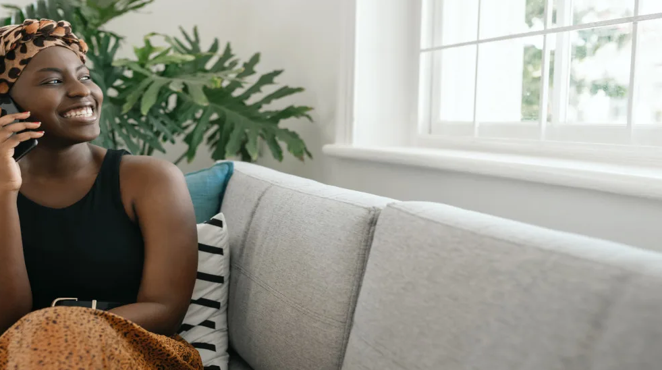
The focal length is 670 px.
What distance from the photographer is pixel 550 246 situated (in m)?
0.87

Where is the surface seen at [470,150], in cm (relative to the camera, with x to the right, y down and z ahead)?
(42, -10, 206)

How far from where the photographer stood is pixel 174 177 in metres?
1.45

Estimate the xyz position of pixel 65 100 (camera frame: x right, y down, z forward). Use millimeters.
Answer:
(-549, -173, 1350)

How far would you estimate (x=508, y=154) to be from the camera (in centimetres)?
189

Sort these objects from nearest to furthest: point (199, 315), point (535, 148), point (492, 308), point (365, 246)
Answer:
point (492, 308) < point (365, 246) < point (199, 315) < point (535, 148)

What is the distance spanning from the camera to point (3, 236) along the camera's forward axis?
4.19 feet

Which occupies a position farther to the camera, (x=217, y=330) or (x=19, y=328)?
(x=217, y=330)

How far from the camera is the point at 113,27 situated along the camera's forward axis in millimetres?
3184

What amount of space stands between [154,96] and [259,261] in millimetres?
917

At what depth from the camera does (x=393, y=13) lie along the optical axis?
2310 mm

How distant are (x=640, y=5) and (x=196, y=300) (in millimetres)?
1206

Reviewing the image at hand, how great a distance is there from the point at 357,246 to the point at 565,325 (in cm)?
49

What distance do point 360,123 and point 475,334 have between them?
57.2 inches

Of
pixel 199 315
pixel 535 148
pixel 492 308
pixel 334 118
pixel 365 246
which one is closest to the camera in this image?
pixel 492 308

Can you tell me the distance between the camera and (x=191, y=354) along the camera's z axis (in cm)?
127

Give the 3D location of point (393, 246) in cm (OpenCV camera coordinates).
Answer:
(10, 10, 112)

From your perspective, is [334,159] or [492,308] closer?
[492,308]

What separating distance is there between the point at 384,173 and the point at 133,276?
985 mm

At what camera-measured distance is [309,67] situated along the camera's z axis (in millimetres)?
2682

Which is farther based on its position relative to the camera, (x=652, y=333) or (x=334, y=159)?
(x=334, y=159)

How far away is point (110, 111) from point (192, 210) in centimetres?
100

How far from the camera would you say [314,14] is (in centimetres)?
262
